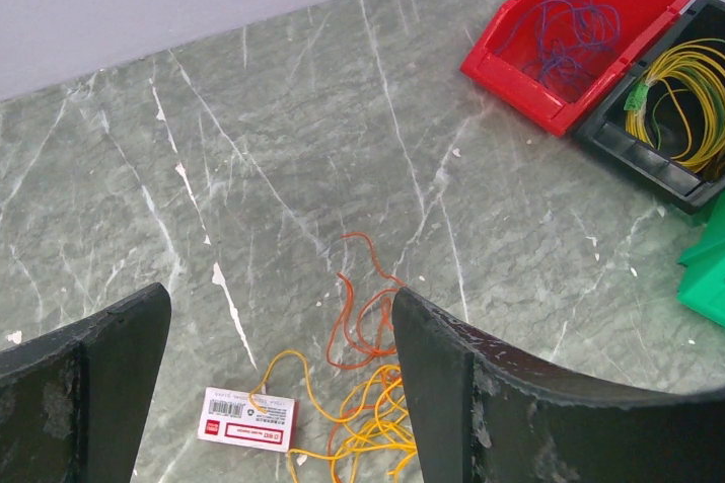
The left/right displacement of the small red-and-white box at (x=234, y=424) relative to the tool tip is 41 mm left.
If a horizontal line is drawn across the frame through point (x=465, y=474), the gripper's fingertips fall above it.
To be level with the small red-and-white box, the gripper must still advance 19 mm.
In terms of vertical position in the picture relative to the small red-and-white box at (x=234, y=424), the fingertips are further up.
